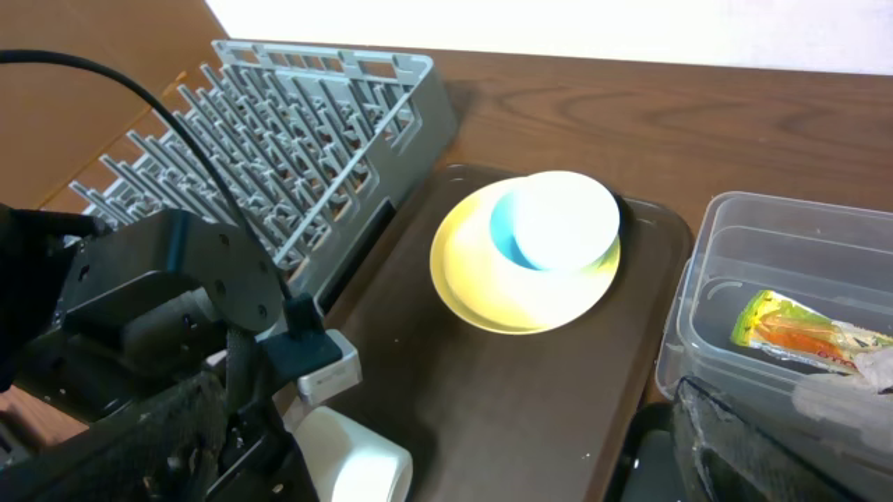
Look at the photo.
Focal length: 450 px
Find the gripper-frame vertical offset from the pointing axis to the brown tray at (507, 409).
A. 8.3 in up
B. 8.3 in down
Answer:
B. 8.3 in down
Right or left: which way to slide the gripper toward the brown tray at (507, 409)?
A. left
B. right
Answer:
B. right
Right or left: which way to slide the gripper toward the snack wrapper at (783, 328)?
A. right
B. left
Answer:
A. right
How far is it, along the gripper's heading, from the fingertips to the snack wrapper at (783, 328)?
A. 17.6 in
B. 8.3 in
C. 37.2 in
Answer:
B. 8.3 in
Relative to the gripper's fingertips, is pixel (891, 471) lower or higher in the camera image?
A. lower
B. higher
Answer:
A. lower
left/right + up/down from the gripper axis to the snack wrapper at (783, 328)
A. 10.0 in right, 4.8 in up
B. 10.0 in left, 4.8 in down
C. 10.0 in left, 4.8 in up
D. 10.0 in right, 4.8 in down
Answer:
D. 10.0 in right, 4.8 in down
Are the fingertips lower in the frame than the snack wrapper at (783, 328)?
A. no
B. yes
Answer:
B. yes
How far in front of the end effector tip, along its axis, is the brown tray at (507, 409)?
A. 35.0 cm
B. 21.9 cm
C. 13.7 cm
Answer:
B. 21.9 cm
